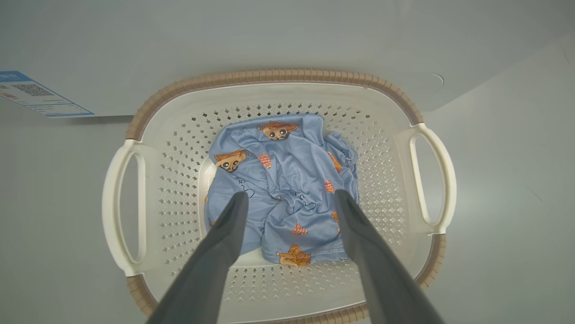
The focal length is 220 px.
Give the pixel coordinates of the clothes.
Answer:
(292,158)

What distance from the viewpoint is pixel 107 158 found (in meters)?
0.25

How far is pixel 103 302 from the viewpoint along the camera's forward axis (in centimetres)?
22.9

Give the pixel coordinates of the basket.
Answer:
(269, 74)

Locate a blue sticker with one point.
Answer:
[41,95]

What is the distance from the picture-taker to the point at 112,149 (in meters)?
0.25
